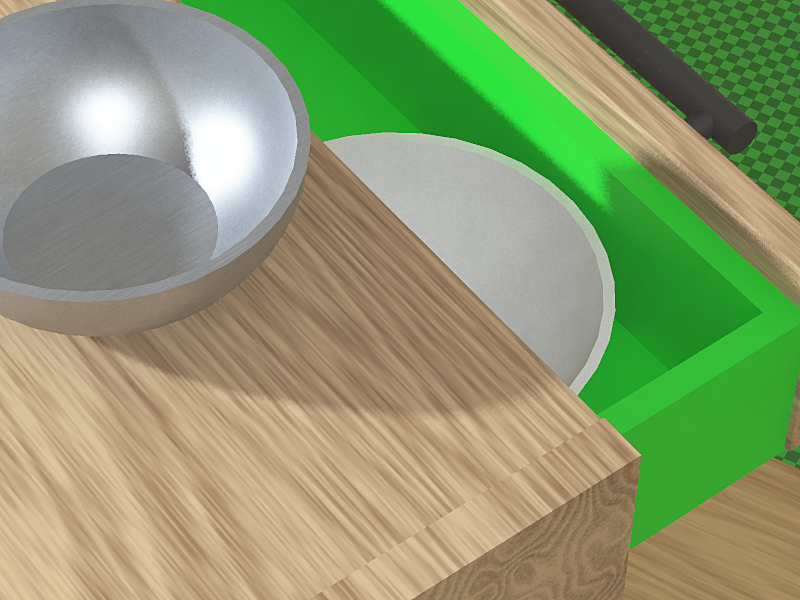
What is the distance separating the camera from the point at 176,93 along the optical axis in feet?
2.032

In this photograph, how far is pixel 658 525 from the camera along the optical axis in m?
0.652

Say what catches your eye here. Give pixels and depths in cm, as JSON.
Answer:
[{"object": "bowl", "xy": [139, 163], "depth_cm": 61.9}]

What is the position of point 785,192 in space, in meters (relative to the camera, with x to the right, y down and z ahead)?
(0.310, -0.086, 2.077)

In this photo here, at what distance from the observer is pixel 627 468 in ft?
1.865

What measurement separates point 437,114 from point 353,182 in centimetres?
10.9

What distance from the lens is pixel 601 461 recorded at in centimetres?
56.7

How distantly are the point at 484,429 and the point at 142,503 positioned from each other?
77mm

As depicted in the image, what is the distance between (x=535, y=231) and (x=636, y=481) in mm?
125

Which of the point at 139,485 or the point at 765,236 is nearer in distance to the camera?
the point at 139,485

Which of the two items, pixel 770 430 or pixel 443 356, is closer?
pixel 443 356

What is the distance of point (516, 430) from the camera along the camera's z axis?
0.573 m

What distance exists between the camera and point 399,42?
2.376ft

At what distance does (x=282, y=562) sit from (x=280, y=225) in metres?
0.075

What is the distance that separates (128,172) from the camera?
618mm

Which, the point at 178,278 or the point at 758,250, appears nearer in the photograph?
the point at 178,278

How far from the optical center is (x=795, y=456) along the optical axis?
1907 millimetres

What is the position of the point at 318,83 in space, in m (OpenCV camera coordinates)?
(-0.024, -0.063, 0.752)
